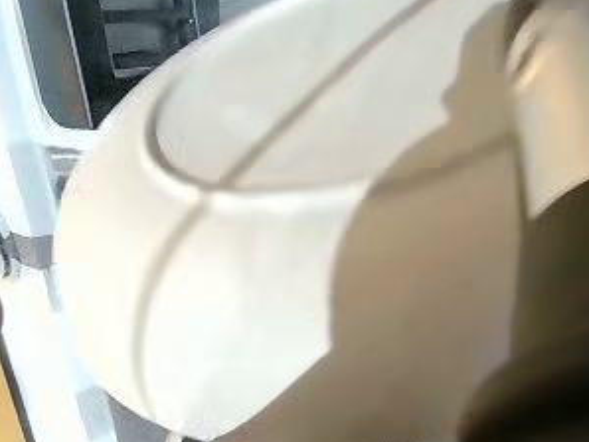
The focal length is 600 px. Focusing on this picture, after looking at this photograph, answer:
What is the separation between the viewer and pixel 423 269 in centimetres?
8.9

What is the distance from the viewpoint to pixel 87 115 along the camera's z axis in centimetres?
26.7

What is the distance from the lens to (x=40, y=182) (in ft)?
0.955

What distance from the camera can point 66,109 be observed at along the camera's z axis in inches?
10.76

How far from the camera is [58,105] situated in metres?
0.275

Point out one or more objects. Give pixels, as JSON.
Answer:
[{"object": "white plate", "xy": [309, 182]}]
